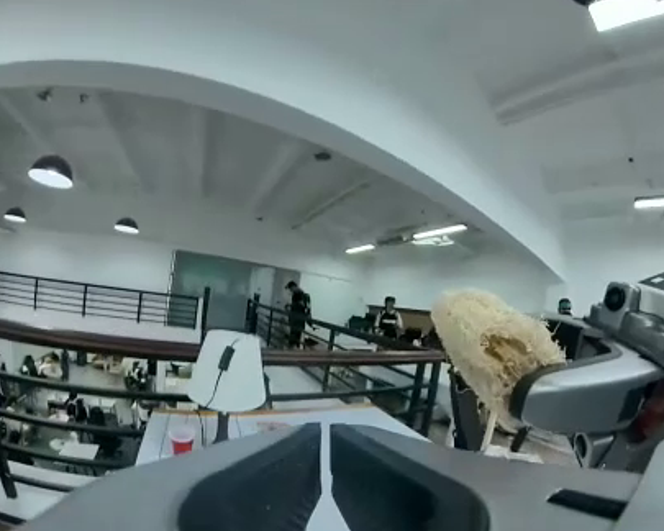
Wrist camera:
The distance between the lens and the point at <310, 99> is 1.22 metres.
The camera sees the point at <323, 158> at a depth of 2.80 metres.
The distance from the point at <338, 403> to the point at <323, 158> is 2.57 metres.
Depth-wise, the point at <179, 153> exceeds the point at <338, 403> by 2.12 metres.
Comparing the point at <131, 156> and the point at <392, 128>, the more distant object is the point at <131, 156>.
